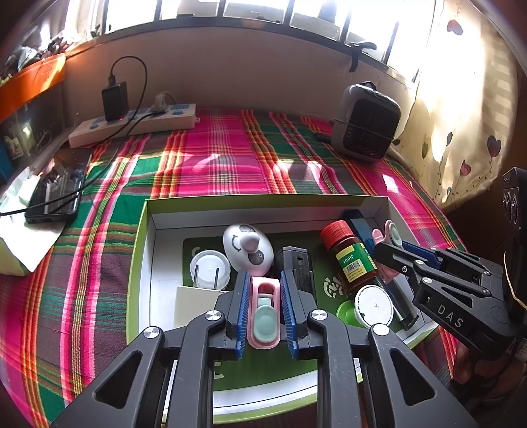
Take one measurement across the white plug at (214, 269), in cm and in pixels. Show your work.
Actual span: about 2.8 cm
Edge pixels: (189, 267), (230, 271)
Apparent span = sqrt((230 - 189)^2 + (271 - 267)^2) = 41 px
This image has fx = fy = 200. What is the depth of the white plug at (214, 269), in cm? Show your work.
Distance = focal length * actual span / apparent span = 200 * 2.8 / 41 = 13.7 cm
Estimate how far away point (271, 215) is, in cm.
17.7
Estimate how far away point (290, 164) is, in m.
0.27
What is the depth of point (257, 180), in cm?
23.2
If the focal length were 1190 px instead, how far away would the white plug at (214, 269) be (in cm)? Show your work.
Distance = focal length * actual span / apparent span = 1190 * 2.8 / 41 = 81.3 cm
